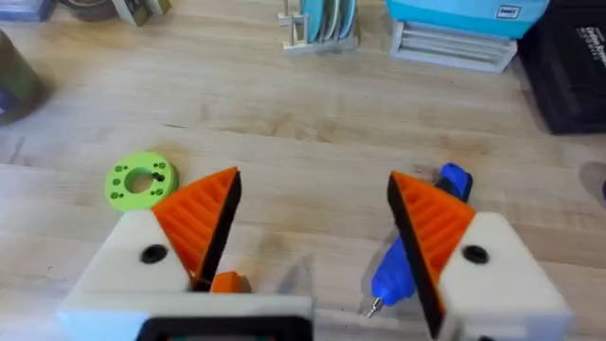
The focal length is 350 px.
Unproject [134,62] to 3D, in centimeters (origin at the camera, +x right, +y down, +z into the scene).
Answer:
(-28.2, -17.1, 57.0)

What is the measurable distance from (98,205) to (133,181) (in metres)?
0.053

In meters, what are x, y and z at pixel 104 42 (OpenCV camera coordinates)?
(-0.343, -0.210, 0.588)

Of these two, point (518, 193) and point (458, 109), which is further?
point (458, 109)

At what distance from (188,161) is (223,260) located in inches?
5.99

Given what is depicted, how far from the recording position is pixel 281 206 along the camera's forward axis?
1.531 feet

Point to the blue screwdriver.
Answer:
(405, 268)

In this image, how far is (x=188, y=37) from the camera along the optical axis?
59.5cm

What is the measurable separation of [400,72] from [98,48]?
0.504m

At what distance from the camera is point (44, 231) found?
0.448 meters

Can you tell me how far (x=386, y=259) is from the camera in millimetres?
409

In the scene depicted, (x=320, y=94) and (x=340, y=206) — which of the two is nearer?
(x=340, y=206)

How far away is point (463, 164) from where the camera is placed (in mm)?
497

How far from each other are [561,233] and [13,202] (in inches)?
28.65

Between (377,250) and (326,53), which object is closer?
(377,250)

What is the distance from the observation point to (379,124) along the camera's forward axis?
0.524 metres

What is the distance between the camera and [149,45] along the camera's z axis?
58.6 cm

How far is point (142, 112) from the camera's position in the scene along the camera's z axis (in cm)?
52.8
